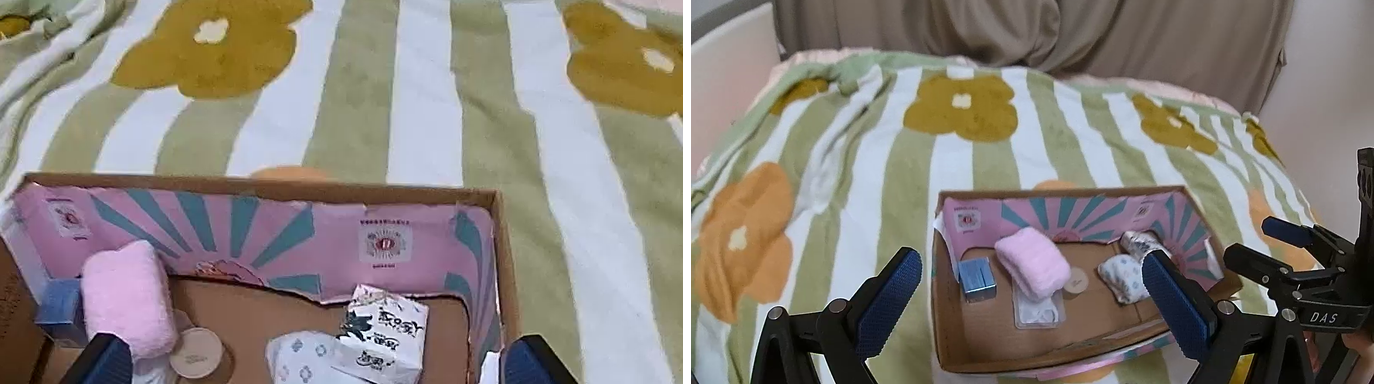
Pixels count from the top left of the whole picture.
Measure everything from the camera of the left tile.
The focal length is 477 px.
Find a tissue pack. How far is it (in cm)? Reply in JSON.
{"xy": [384, 335], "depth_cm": 24.5}
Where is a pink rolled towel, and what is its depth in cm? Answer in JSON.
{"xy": [129, 305], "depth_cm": 26.0}
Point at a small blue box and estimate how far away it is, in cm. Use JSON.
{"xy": [61, 305], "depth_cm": 29.3}
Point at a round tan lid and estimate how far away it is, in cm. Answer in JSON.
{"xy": [198, 352], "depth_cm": 27.4}
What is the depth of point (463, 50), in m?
0.51
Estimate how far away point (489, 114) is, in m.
0.42
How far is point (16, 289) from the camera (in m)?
0.28
